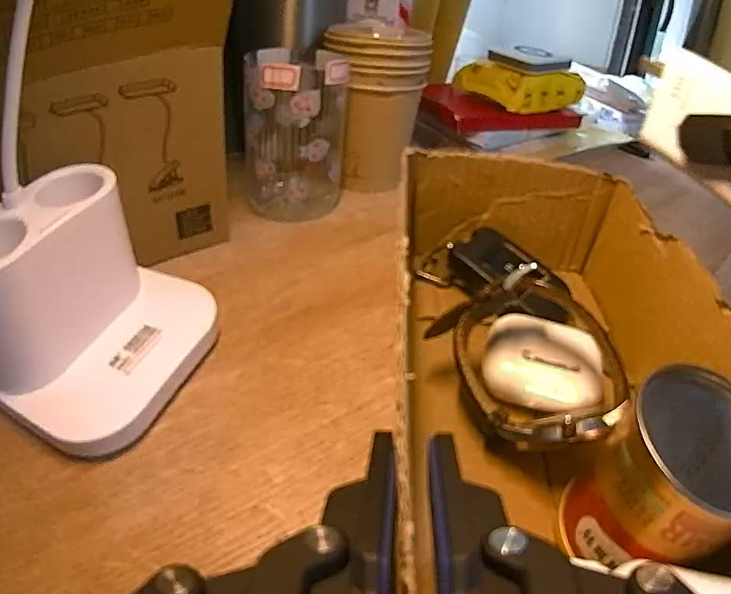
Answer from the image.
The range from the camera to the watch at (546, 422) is 0.151 m.
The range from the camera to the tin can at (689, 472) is 0.092 m.
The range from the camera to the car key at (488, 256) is 0.230 m.
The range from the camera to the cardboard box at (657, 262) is 0.190 m.
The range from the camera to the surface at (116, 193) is 0.188 m.
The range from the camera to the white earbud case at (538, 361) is 0.178 m.
